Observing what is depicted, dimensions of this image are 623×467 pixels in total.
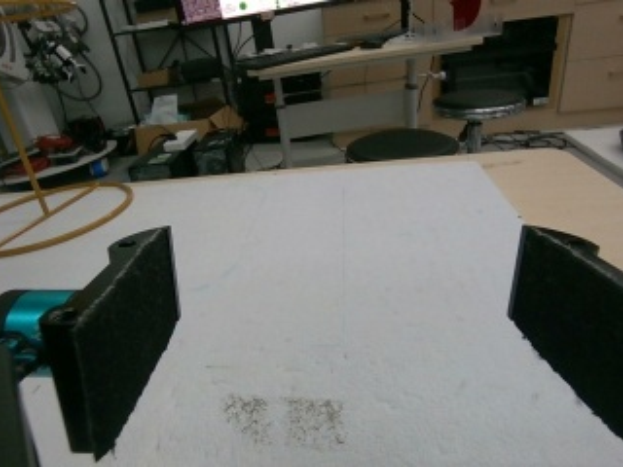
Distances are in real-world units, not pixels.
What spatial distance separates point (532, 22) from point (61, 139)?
2.828 m

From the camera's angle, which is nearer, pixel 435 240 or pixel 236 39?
pixel 435 240

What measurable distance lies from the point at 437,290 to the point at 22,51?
315.7cm

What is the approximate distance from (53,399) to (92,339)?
0.168 m

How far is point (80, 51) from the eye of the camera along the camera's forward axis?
2.751m

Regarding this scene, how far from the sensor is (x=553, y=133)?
93.67 inches

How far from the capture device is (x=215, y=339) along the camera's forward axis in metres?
0.221

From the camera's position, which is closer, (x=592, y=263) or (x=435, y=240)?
(x=592, y=263)

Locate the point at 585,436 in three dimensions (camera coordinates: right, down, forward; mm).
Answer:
(98, 73, 154)

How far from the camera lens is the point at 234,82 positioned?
280.2cm

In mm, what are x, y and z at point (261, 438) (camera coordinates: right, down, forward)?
(-20, 82, 167)

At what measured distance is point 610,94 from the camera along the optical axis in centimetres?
233.6

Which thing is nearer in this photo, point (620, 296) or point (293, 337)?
point (620, 296)

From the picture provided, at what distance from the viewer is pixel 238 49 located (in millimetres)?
2983

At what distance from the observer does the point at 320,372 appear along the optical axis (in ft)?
0.637

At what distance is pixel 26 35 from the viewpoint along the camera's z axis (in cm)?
255.9

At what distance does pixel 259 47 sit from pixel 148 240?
1.841 meters

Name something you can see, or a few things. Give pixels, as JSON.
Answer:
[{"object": "wire stand", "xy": [41, 218]}]
